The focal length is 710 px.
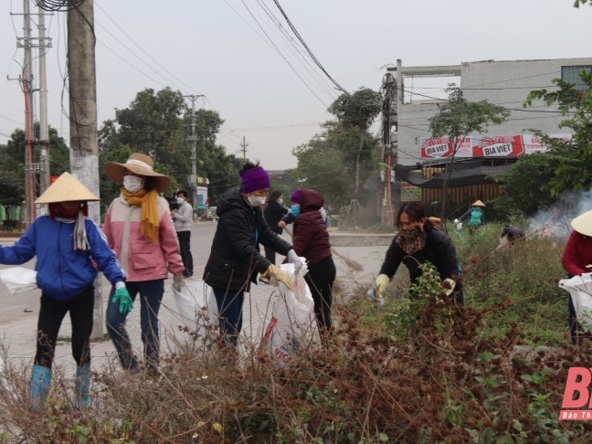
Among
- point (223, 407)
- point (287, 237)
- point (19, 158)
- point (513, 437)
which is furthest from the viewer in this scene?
point (19, 158)

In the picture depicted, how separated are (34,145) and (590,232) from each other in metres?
35.9

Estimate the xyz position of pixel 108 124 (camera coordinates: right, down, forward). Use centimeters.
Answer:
(-1444, -748, 5424)

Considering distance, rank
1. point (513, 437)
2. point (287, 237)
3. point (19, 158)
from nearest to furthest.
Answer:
point (513, 437) < point (287, 237) < point (19, 158)

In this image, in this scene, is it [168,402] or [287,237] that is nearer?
[168,402]

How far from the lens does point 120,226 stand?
5.18 meters

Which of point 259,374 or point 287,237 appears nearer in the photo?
point 259,374

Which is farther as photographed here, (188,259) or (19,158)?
(19,158)

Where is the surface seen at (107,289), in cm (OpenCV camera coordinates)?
(-310, 110, 1158)

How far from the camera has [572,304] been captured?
18.6 feet

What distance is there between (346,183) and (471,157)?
16.3 m

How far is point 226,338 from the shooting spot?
357 cm

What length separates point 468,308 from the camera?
341 centimetres

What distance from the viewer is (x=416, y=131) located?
127 ft

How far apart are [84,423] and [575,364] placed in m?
2.08

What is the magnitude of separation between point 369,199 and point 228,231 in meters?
42.8

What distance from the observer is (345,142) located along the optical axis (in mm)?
44652

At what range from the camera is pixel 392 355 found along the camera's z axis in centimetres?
314

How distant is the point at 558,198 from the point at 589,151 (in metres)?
10.7

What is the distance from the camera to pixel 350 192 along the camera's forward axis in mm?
49901

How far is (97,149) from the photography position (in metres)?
6.84

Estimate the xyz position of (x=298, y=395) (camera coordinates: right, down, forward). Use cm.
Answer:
(1, 75, 306)

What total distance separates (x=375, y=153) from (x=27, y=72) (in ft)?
83.9
